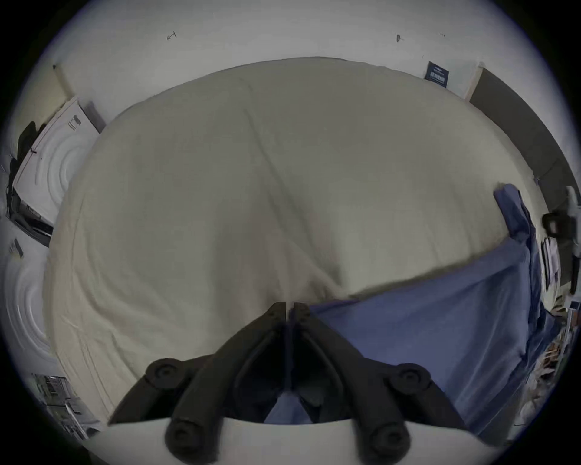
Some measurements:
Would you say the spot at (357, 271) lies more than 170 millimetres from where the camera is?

no

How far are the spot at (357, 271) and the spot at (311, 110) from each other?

about 237 millimetres

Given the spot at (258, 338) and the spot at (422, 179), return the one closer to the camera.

the spot at (258, 338)

